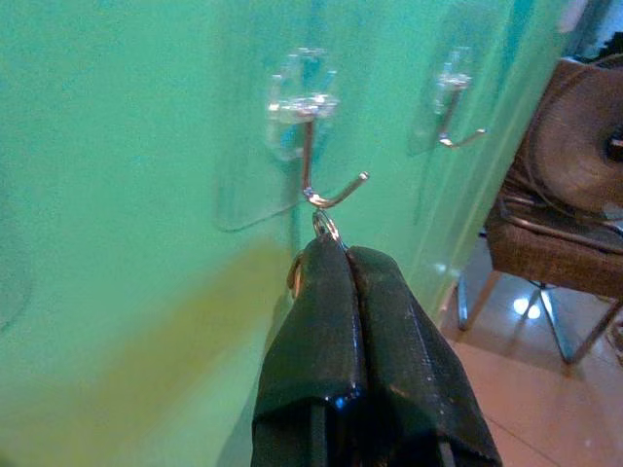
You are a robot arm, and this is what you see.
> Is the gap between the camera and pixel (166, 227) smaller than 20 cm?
Yep
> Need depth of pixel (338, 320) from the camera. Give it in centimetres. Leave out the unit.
6.7
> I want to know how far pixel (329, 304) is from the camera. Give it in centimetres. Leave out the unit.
7.1
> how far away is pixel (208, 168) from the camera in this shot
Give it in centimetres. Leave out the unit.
8.3
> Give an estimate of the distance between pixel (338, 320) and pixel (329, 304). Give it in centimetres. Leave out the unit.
0.5
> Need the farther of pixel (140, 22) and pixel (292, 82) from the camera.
pixel (292, 82)
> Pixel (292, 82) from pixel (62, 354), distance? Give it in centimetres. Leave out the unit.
7.4
